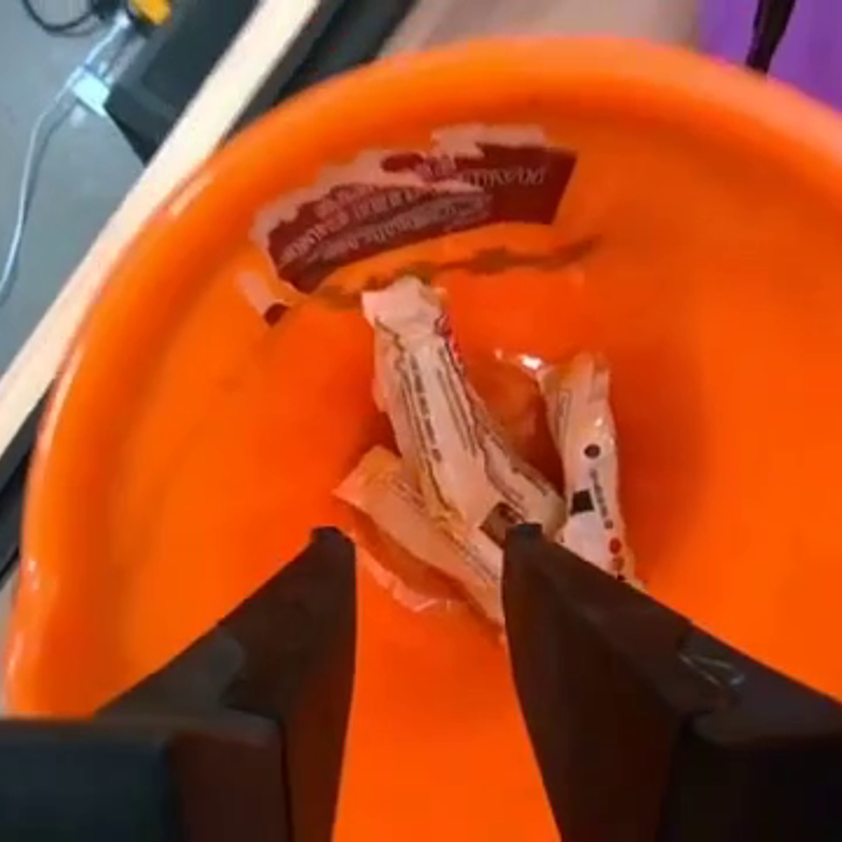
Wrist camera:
- Can you tell how far the cream-wrapped candy at pixel <445, 546> is from the camera?
- 22.7 centimetres
- tcp to the orange bucket at pixel <653, 218> along the approach axis, how far
- 6.0 centimetres
- Tell me the horizontal and vertical moves to align the end effector with the orange bucket at pixel <653, 218>.
- 4.8 centimetres right, 4.3 centimetres up
- In which lateral direction, left or right, does the cream-wrapped candy at pixel <445, 546> sit relative to the gripper?
- right
